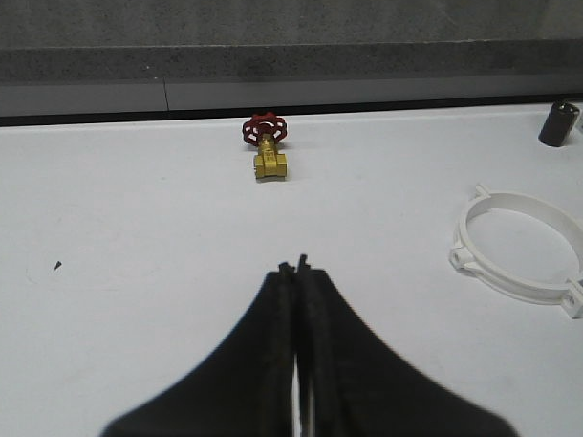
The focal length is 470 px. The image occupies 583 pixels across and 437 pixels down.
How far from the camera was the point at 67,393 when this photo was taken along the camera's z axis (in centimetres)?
33.3

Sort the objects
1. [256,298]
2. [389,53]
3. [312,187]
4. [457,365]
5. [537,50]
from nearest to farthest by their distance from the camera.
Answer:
[256,298], [457,365], [312,187], [389,53], [537,50]

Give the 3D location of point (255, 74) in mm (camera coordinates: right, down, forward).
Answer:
(-44, -176, 563)

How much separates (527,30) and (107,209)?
0.578 metres

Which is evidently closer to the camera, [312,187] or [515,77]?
[312,187]

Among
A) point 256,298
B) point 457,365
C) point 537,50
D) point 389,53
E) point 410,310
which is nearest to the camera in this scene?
point 256,298

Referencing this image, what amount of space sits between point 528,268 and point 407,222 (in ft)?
0.374

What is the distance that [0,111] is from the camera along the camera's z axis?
556 mm

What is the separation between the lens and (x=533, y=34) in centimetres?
61.2

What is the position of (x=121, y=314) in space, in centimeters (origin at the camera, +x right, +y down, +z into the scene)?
(-13.5, 7.6, 38.1)

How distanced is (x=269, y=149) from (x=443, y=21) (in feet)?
1.076

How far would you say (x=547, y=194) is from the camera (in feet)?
1.677

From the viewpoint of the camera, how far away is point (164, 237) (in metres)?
0.443

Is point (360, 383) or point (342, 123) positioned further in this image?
point (342, 123)

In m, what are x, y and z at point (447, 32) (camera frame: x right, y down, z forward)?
(0.206, -0.245, 0.608)

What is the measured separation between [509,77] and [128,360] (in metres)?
0.581

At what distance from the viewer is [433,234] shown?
0.460m

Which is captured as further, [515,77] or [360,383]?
[515,77]

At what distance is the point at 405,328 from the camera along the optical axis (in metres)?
0.380

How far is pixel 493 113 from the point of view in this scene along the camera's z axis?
63.0 centimetres

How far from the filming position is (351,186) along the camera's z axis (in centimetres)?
50.9

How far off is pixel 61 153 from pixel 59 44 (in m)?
0.119

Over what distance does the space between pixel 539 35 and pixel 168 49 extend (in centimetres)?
47.6
